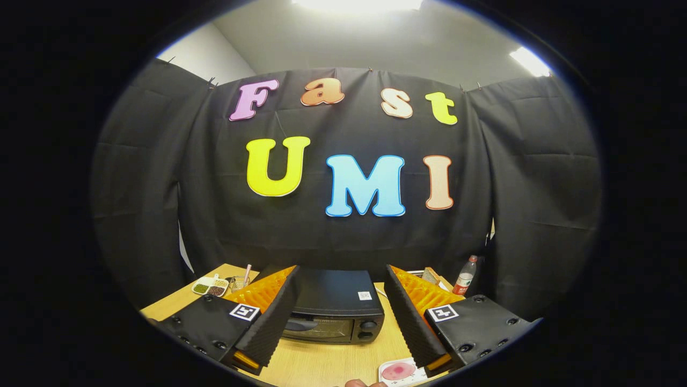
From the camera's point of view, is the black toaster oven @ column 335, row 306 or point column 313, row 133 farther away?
Point column 313, row 133 is the more distant one.
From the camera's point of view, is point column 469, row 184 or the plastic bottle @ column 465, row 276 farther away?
Point column 469, row 184 is the more distant one.
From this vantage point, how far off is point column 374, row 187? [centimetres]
72.7 centimetres or so.
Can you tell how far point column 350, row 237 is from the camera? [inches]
The depth is 28.5 inches.
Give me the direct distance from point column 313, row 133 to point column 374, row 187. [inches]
Looks like 15.2 inches.
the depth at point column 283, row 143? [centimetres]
About 69.6 centimetres.
